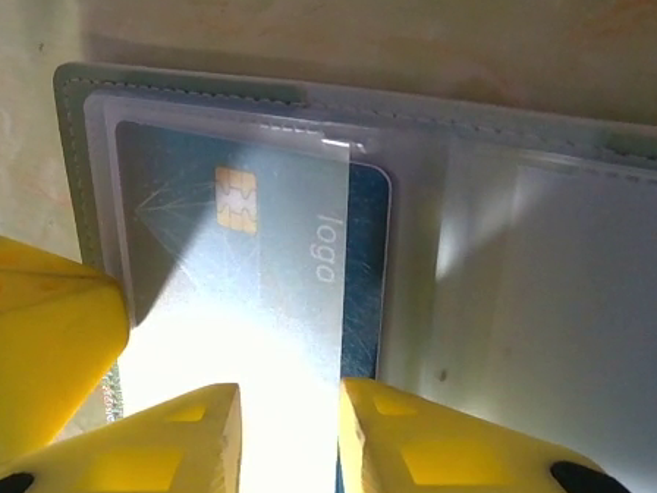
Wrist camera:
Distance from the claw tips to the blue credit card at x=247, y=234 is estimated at 29 millimetres.
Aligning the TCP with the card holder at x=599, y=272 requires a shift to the right.
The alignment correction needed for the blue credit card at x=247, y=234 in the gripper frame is 7 millimetres to the left and 23 millimetres up.
